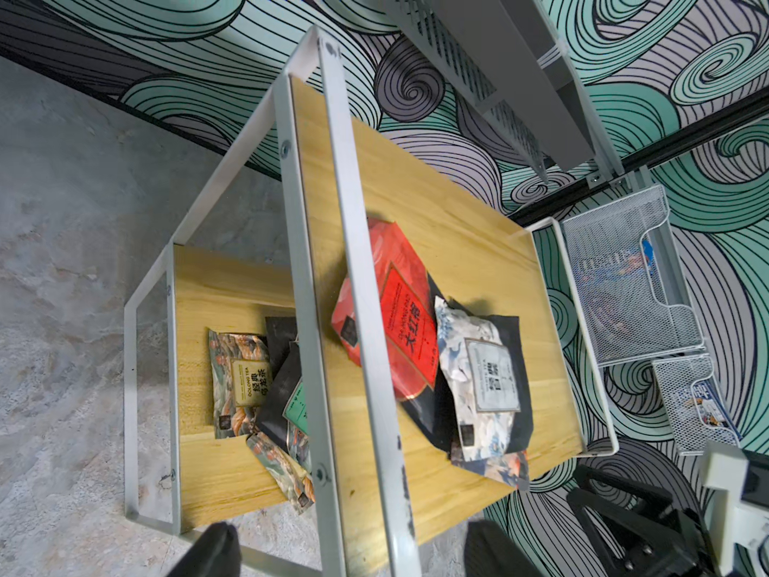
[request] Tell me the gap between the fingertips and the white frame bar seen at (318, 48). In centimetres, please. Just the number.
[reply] 16.5
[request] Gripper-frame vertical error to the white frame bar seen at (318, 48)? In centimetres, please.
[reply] up 11.7
